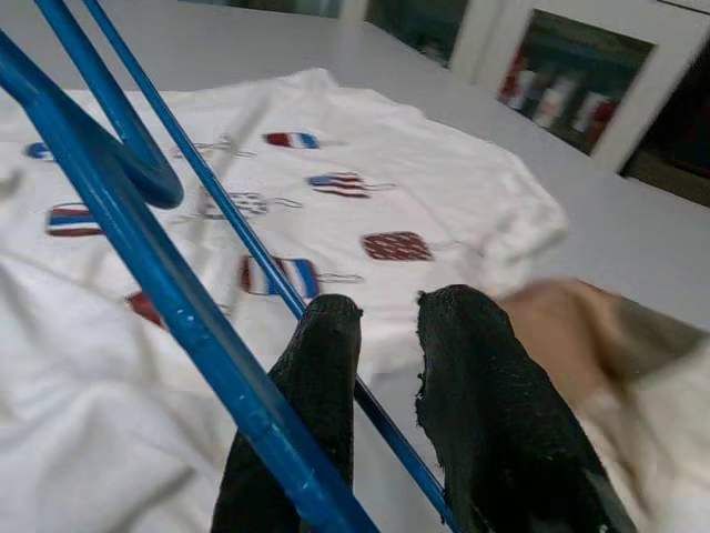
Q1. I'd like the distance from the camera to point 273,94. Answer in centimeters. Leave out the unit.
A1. 49.9

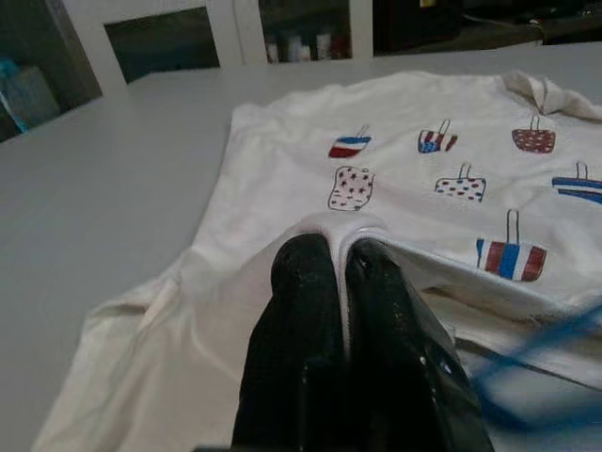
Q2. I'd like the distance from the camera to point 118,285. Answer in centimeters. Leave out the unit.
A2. 25.6

